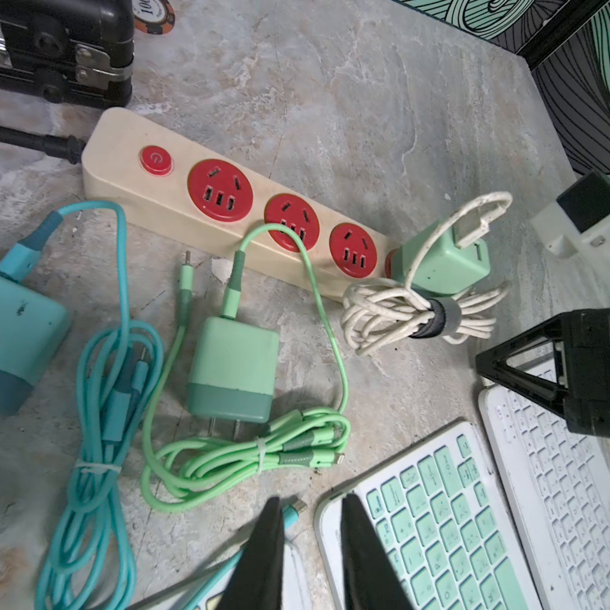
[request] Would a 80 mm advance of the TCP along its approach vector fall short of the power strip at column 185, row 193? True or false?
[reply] True
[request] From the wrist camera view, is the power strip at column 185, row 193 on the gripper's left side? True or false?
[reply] True
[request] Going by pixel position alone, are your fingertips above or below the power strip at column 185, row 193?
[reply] Below
